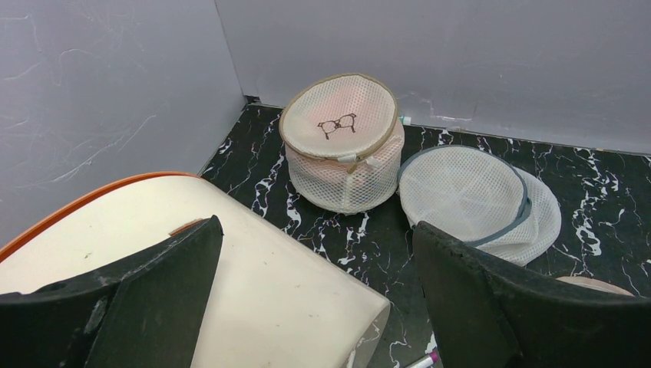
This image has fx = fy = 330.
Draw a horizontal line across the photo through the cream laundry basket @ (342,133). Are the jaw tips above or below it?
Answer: below
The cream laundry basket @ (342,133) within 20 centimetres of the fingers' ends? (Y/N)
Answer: N
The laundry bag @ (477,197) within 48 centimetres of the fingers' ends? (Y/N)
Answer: Y
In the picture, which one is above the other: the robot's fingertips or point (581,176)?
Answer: point (581,176)
